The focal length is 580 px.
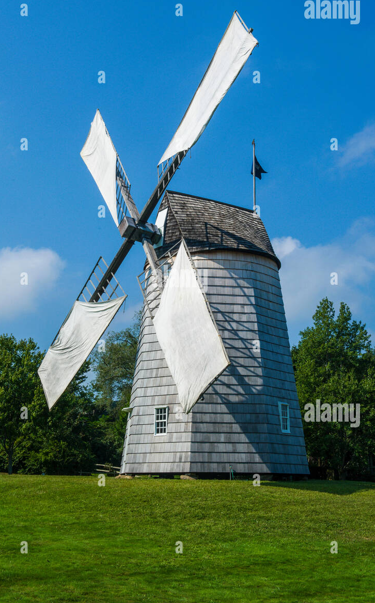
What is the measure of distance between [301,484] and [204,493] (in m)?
5.23

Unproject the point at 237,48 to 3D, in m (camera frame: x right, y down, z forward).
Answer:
(1.73, -8.78, 20.13)

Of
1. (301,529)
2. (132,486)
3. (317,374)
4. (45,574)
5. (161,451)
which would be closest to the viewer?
(45,574)

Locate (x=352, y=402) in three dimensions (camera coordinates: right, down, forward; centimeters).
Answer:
(1106, 675, 3894)

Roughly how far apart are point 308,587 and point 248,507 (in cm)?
596

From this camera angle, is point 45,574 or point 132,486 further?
point 132,486

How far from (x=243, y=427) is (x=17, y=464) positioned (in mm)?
20041

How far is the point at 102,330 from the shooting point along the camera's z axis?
22.6 m

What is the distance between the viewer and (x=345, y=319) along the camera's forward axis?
42.4 meters

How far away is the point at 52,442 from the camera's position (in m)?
36.3

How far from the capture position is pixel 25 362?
34.0 meters

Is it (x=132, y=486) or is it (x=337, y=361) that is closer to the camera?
(x=132, y=486)

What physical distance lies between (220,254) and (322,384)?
1895 centimetres

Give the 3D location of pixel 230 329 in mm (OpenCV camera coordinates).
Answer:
(1780, 1152, 23928)

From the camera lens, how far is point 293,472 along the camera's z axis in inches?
935

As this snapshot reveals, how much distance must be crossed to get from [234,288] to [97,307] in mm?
5845

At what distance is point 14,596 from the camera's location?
9.90 m

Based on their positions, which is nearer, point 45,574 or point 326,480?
point 45,574

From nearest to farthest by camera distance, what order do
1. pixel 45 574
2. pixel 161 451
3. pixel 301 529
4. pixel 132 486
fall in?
1. pixel 45 574
2. pixel 301 529
3. pixel 132 486
4. pixel 161 451

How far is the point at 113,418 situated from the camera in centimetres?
5516

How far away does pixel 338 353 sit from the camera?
1655 inches

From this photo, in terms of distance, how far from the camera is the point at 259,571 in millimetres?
12198

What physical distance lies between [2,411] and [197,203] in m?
15.9
